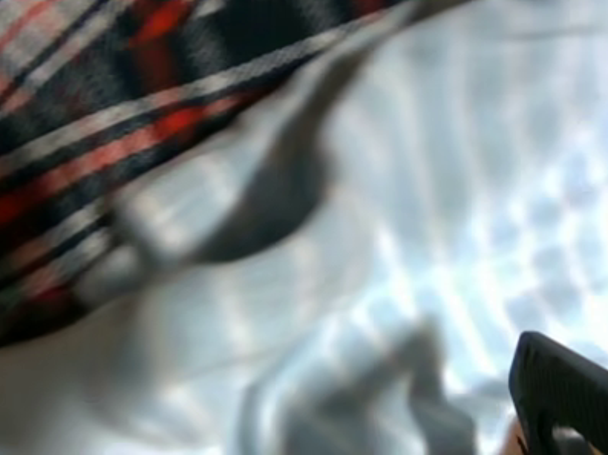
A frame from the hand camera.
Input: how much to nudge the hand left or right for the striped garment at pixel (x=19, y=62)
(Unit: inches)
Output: left 2.1
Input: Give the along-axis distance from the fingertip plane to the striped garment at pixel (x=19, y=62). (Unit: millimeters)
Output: 34
